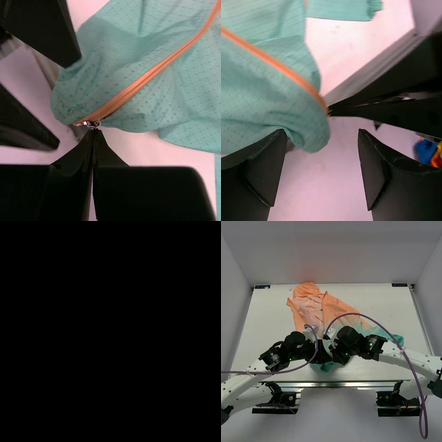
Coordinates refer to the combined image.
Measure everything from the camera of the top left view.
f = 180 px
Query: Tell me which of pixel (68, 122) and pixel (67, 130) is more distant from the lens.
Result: Pixel (67, 130).
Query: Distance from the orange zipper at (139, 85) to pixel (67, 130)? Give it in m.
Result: 0.204 m.
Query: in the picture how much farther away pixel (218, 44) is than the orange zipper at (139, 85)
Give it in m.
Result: 0.104 m.
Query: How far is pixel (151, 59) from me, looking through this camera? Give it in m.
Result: 0.164 m.
